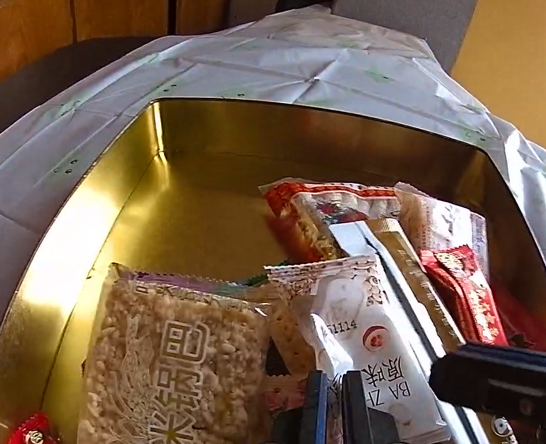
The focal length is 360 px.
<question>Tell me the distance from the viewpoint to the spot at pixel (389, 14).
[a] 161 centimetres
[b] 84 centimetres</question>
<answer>[b]</answer>
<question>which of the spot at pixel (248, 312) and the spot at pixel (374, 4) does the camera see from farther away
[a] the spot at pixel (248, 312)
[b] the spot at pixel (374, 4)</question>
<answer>[b]</answer>
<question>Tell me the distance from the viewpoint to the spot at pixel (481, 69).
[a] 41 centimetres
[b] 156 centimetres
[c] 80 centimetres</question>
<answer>[c]</answer>
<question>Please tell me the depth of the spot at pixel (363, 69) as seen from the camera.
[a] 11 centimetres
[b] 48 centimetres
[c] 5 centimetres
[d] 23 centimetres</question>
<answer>[b]</answer>
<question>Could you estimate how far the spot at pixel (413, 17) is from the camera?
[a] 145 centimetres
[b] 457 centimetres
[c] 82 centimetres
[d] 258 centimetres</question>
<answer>[c]</answer>
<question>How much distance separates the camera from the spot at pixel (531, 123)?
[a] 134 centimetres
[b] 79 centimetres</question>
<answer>[b]</answer>
